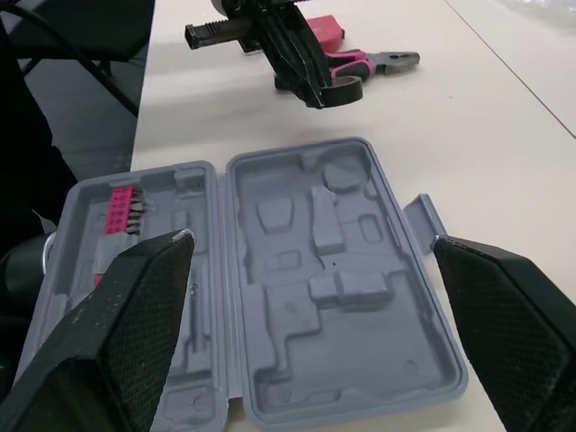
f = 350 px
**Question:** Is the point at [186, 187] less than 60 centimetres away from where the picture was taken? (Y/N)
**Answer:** Y

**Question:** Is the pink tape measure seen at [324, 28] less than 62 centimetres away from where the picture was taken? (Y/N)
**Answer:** Y

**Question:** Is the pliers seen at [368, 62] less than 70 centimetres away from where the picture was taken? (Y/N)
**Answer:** Y

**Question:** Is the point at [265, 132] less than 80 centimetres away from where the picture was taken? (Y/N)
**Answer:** Y

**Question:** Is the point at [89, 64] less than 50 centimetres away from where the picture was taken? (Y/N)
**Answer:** N

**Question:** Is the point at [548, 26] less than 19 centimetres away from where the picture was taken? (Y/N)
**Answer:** N

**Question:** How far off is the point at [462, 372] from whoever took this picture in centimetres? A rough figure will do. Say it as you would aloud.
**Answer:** Eighteen centimetres

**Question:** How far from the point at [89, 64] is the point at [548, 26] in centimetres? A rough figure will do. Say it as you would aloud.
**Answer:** One hundred one centimetres

